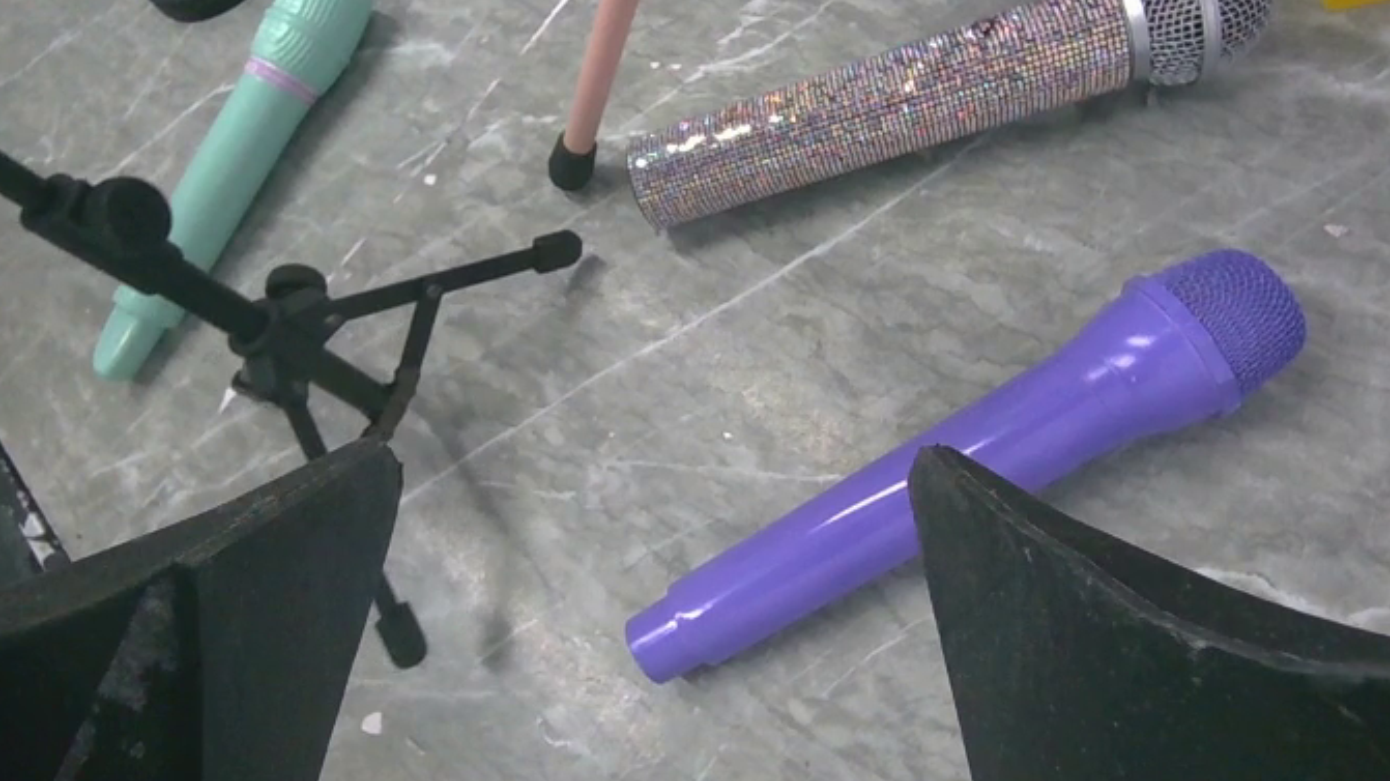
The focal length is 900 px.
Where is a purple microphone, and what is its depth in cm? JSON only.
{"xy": [1198, 334], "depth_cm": 25.9}
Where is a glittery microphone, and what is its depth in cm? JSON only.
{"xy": [1161, 23], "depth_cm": 29.7}
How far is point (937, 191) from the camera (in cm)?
34.9
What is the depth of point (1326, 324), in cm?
29.0
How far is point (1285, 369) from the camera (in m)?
0.291
